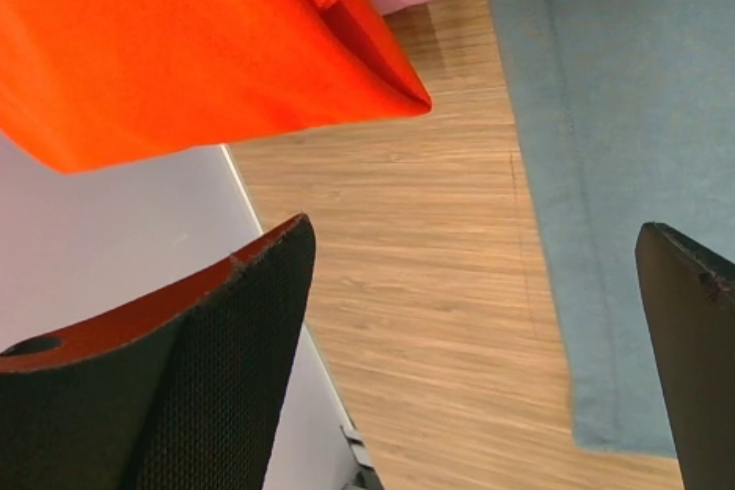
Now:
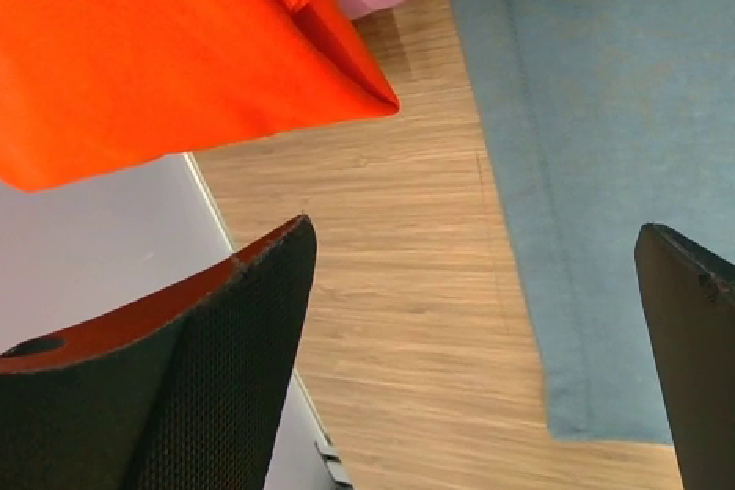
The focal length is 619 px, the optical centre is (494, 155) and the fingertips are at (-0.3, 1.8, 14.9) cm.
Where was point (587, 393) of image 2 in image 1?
[615, 404]
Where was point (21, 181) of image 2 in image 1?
[56, 163]
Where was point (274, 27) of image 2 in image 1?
[301, 24]
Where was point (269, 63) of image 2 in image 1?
[296, 60]
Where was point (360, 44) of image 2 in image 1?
[391, 41]
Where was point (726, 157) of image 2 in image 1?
out of view
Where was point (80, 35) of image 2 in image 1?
[108, 27]
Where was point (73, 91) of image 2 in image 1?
[101, 82]
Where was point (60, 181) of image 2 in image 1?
[93, 165]
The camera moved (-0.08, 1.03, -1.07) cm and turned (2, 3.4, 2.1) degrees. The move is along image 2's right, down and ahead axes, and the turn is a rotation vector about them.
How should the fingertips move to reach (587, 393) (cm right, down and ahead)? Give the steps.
In image 1: (615, 404)
Lens distortion: small
Corrected for the turn = (615, 404) rotated by (-2, -3.4, -2.1) degrees = (588, 423)
Disparity in y = 423 − 393 = 30 px
Pixels from centre = 423 − 155 = 268 px
Depth = (focal length × move down − pixels from centre × move ahead) / disparity = (619 × 1.03 − 268 × (-1.07)) / 30 = (637.57 − (-286.76)) / 30 = 924.33 / 30 = 30.8 cm
Right of the camera = (x − centre x) × depth / focal length = (587 − 494) × 30.8 / 619 = 4.6 cm
Down from the camera = (y − centre y) × depth / focal length = (393 − 155) × 30.8 / 619 = 11.8 cm
From the fingertips = (right, down, depth) − fingertips = (4.6, 11.8, 30.8) − (-0.3, 1.8, 14.9) = (4.9, 10.0, 15.9) cm
If I closed now, would that point be between the fingertips? no
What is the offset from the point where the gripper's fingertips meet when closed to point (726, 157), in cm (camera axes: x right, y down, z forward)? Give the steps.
In image 1: out of view, so can't triangulate
Depth by eye ≈ 22.7 cm
Right of the camera = (x − centre x) × depth / focal length = (726 − 494) × 22.7 / 619 = 8.5 cm
Down from the camera = (y − centre y) × depth / focal length = (157 − 155) × 22.7 / 619 = 0.1 cm
From the fingertips = (right, down, depth) − fingertips = (8.5, 0.1, 22.7) − (-0.3, 1.8, 14.9) = (8.8, -1.7, 7.8) cm
If I closed now, would that point be between the fingertips? no
